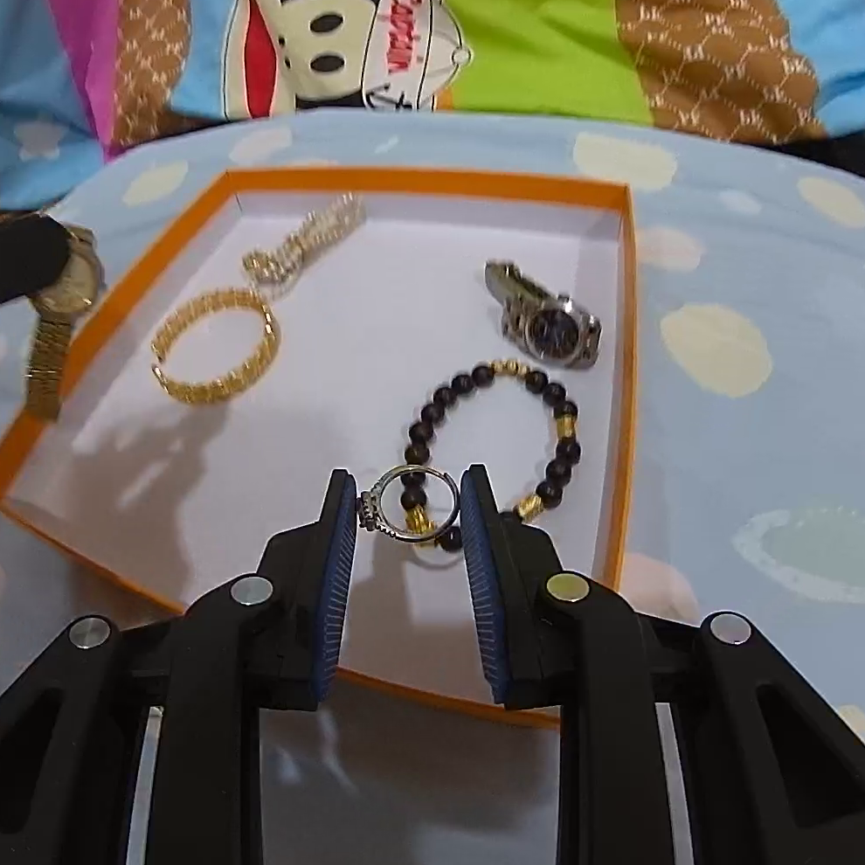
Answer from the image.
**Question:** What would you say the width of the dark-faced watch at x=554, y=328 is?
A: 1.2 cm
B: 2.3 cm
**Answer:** B

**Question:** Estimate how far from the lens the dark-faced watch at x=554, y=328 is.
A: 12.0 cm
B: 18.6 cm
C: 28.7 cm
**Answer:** B

